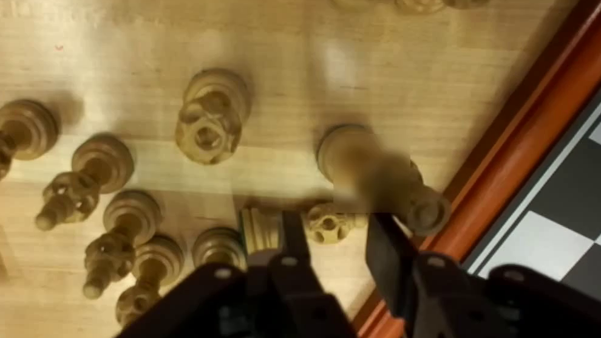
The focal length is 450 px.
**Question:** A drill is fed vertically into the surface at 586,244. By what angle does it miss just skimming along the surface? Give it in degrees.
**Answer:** 89

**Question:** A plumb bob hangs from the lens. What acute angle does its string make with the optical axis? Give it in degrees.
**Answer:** 20

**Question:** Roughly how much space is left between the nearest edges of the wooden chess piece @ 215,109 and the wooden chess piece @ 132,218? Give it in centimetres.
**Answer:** 5.0

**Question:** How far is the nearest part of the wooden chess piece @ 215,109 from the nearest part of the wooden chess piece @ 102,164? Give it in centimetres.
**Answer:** 3.7

